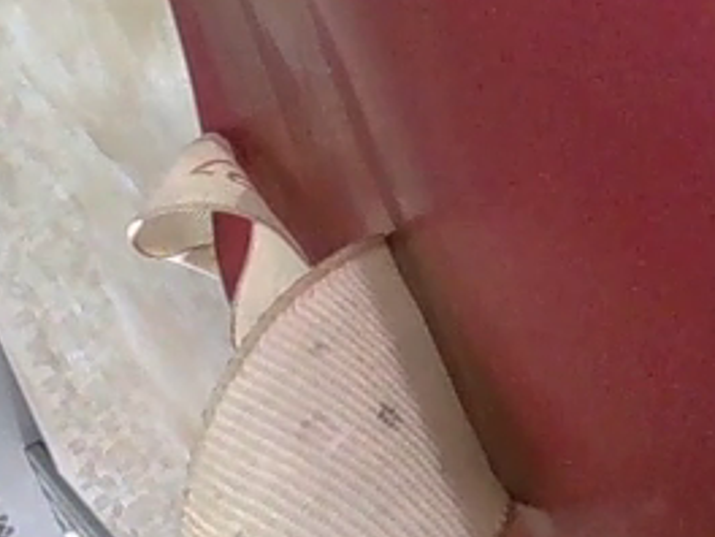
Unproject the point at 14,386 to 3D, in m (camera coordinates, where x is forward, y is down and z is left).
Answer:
(0.733, 0.083, 0.243)

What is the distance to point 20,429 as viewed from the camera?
74.7 cm

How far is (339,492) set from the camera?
9.8cm

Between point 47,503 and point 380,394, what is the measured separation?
734 mm

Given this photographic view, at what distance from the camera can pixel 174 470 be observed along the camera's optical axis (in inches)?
15.73

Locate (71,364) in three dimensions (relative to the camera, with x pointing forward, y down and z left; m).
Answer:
(0.459, 0.042, 0.126)

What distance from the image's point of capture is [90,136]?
0.970 ft

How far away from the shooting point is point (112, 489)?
53.3 cm

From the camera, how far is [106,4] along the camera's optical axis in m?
0.241

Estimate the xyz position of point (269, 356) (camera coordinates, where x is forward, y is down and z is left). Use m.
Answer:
(0.108, 0.009, 0.009)

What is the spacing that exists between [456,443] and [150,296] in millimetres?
220

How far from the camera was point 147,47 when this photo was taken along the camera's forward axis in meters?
0.234

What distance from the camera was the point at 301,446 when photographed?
101mm

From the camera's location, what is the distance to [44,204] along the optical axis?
1.209ft
